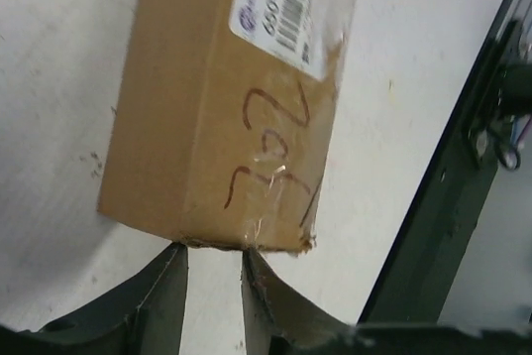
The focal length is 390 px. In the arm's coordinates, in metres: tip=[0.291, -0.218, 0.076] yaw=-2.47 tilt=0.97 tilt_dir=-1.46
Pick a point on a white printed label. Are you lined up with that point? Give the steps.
White printed label: pixel (271, 19)
Where the gripper would land, going straight down: (213, 254)
Offset right in the picture: about 0.014 m
Offset up in the picture: about 0.086 m
Picture right, in the arm's axes = (cos(yaw), sin(yaw)) = (cos(-2.47), sin(-2.47)) = (-0.783, -0.622)
Picture up, in the arm's axes = (-sin(yaw), cos(yaw)) = (0.622, -0.783)
Move = offset right * picture right + offset up * picture up = 0.014 * (-0.783, -0.622) + 0.086 * (0.622, -0.783) = (0.043, -0.076) m
New position = tip + move = (0.291, -0.218) + (0.043, -0.076) = (0.334, -0.294) m
Distance to move = sqrt(0.043^2 + (-0.076)^2) = 0.087 m
Lined up (within 0.02 m)? 0.087 >= 0.02, so no
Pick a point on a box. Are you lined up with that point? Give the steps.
Box: pixel (216, 161)
Where the gripper would land, going straight down: (213, 254)
Offset right in the picture: about -0.007 m
Offset up in the picture: about 0.035 m
Picture right, in the arm's axes = (cos(yaw), sin(yaw)) = (cos(-2.47), sin(-2.47)) = (-0.783, -0.622)
Picture up, in the arm's axes = (-sin(yaw), cos(yaw)) = (0.622, -0.783)
Move = offset right * picture right + offset up * picture up = -0.007 * (-0.783, -0.622) + 0.035 * (0.622, -0.783) = (0.027, -0.023) m
New position = tip + move = (0.291, -0.218) + (0.027, -0.023) = (0.318, -0.241) m
Distance to move = sqrt(0.027^2 + (-0.023)^2) = 0.035 m
Lined up (within 0.02 m)? 0.035 >= 0.02, so no
